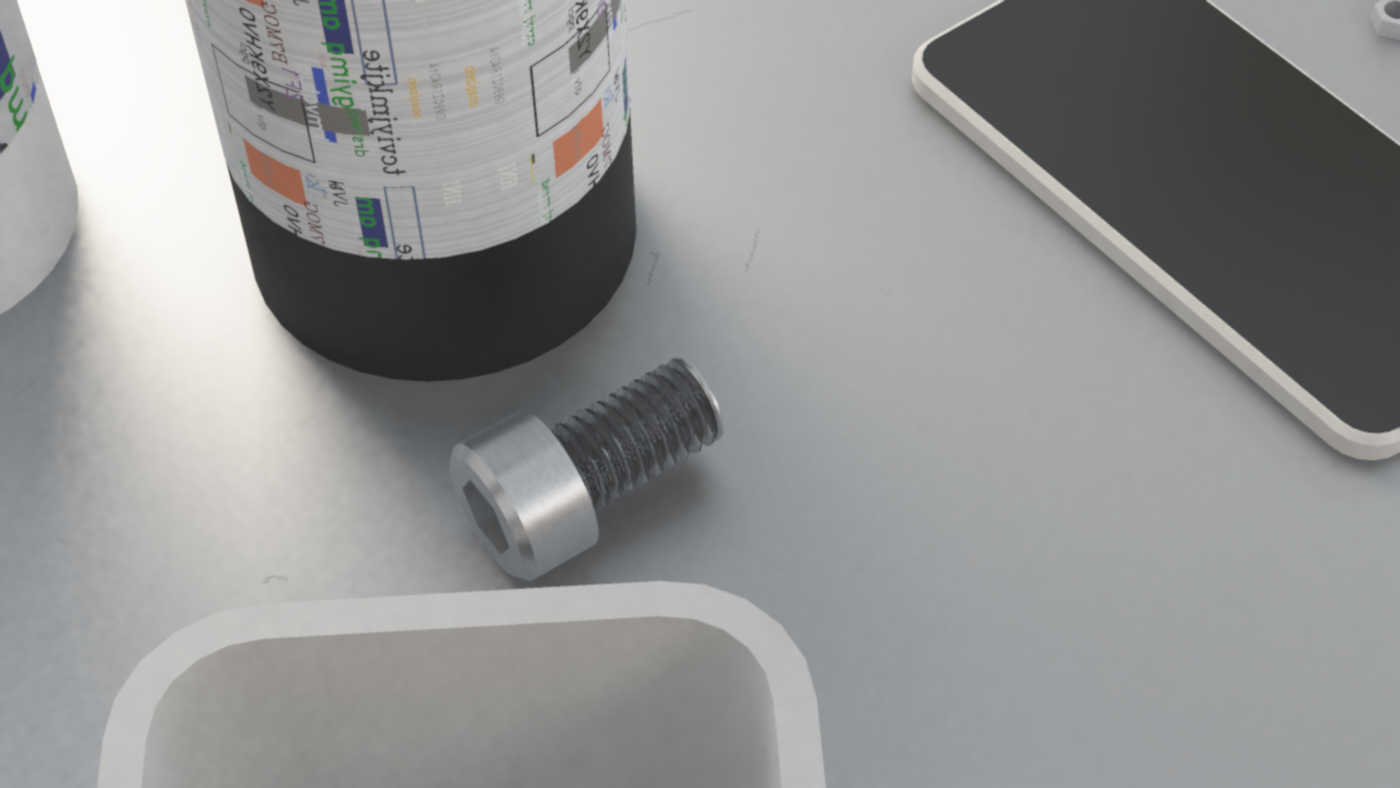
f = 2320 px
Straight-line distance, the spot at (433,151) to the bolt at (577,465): 6.8 centimeters.
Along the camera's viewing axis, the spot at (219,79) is 45.6 centimeters out.
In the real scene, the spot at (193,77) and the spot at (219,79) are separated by 11.1 centimeters, point to point.
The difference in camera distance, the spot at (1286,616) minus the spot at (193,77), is -10.0 centimeters.
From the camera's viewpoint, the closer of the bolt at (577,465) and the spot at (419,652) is the spot at (419,652).
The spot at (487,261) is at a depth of 47.7 centimeters.
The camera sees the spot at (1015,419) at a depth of 49.5 centimeters.
